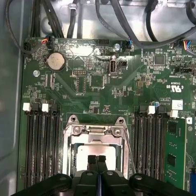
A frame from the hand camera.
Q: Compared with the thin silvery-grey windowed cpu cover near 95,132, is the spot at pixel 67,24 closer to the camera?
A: No
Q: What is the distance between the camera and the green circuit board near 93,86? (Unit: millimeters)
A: 192 mm
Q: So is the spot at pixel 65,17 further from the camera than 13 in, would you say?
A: No
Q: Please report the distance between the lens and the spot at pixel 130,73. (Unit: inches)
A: 7.7 in
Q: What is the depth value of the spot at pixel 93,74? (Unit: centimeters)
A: 19.2 cm
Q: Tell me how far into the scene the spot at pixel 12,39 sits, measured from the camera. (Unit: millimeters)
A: 155 mm
